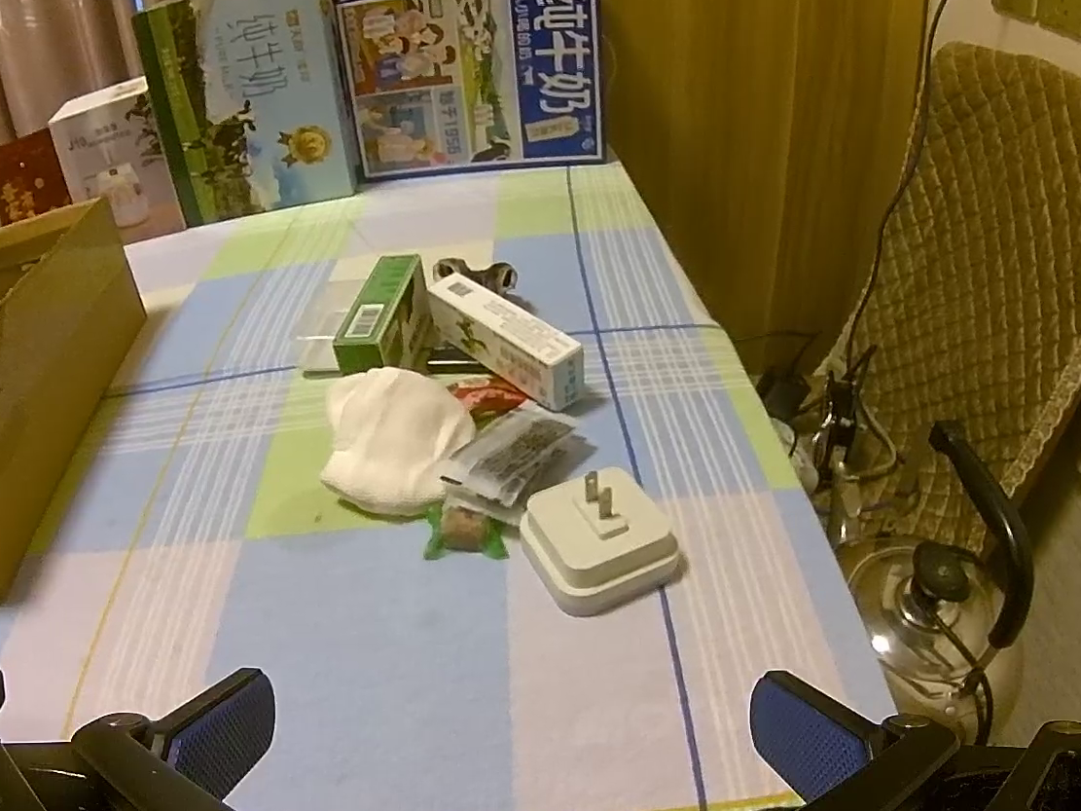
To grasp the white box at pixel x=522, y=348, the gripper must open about 45mm.
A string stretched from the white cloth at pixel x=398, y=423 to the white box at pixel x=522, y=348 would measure 94mm.
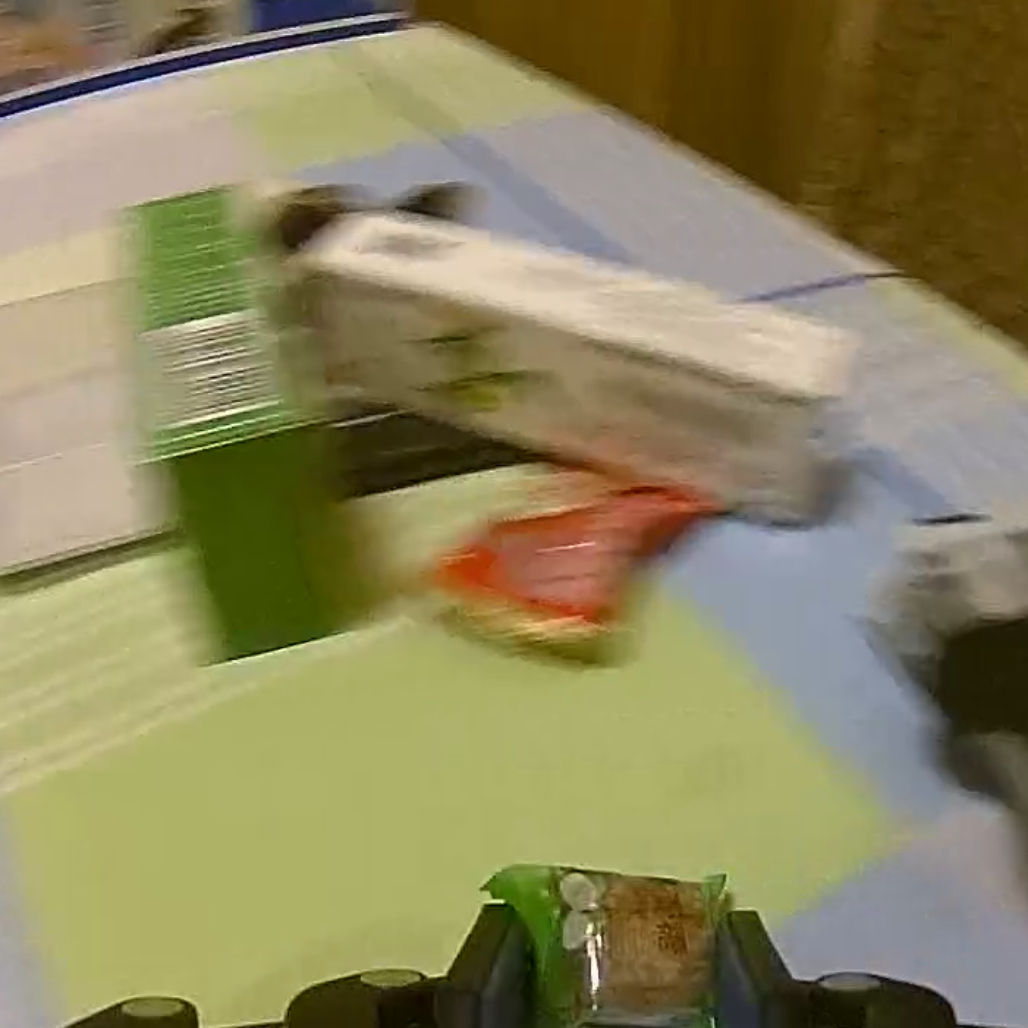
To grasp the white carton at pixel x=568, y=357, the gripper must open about 47mm.
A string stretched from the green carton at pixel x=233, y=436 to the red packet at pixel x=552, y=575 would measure 71mm.
